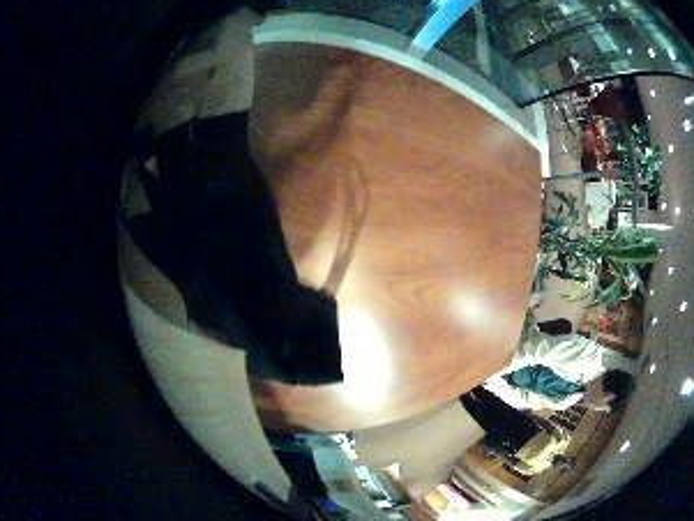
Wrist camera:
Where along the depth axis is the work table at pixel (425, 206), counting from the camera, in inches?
7.8 in
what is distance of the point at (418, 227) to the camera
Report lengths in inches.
8.0 in
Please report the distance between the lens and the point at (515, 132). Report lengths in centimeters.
16.9 cm
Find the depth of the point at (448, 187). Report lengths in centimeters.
19.3 cm
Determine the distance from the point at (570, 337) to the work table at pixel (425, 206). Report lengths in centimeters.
94.0 cm
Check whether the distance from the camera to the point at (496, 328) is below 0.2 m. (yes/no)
no
